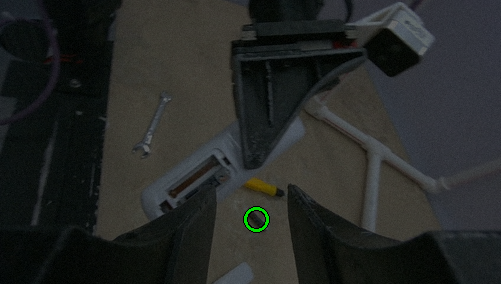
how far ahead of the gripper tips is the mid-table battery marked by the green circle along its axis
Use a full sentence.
Measured along the approach axis, the fingertips are short of the mid-table battery marked by the green circle by 4.4 inches.
